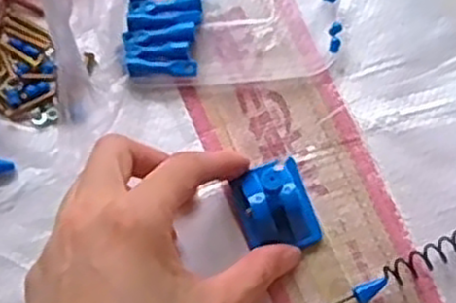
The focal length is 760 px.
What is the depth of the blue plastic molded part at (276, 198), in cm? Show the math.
Edges: (270, 162), (302, 250)
True span ≈ 4.4 cm
Span in the image = √((302 - 270)² + (250 - 162)²) = 94 px
Depth = focal length · true span / span in the image = 760 · 4.4 / 94 = 35.6 cm
